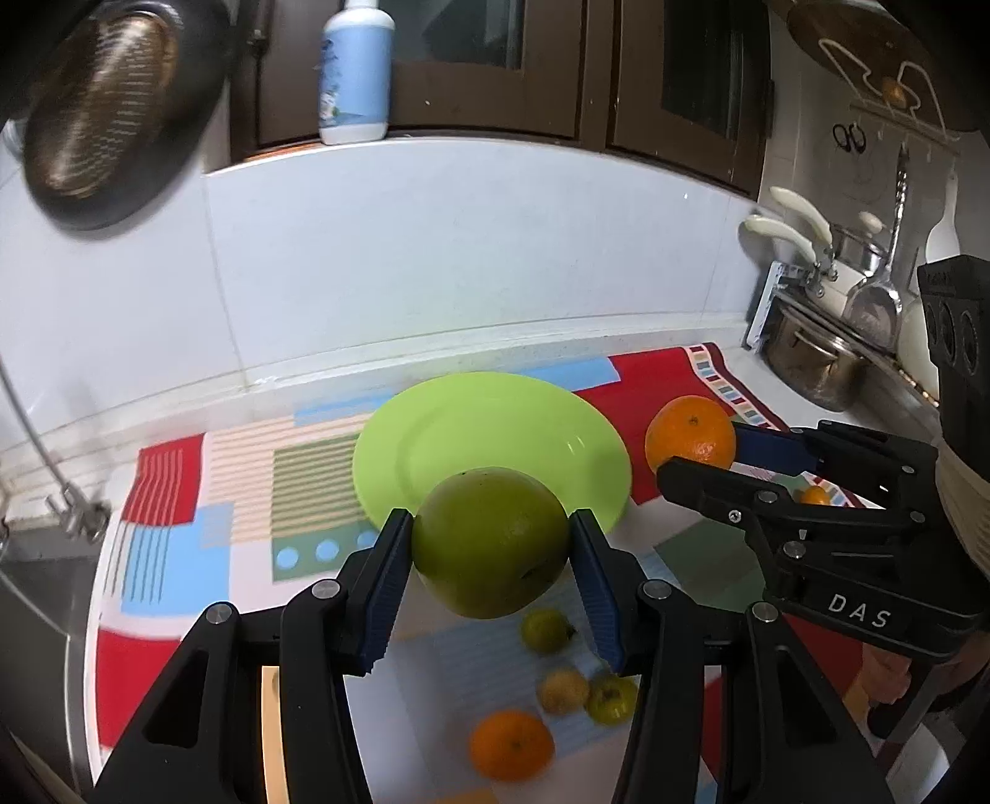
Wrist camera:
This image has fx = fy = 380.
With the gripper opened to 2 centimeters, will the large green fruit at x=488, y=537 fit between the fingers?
No.
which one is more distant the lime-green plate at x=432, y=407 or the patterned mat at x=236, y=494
The lime-green plate is deeper.
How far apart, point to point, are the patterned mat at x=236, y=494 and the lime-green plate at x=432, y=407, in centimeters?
Roughly 19 centimeters in a straight line.
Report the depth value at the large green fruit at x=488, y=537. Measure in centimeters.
The depth is 10 centimeters.
